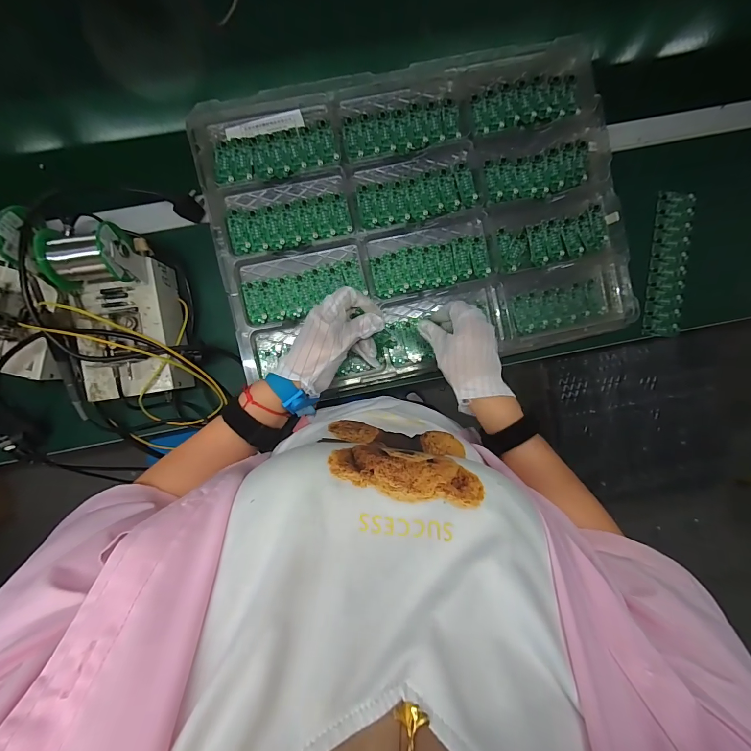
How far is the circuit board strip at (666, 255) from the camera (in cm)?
56.4
